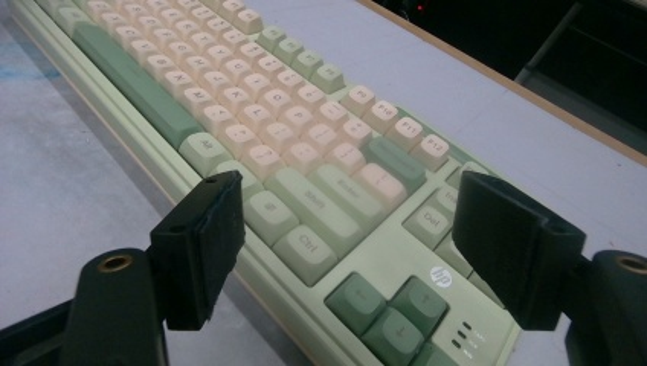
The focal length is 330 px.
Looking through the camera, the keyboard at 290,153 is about 17.0 cm away.
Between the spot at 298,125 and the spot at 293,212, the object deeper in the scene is the spot at 298,125.
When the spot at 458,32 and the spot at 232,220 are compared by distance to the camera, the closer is the spot at 232,220.
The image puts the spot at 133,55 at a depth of 20.0 cm.
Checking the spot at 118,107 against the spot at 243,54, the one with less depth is the spot at 118,107.
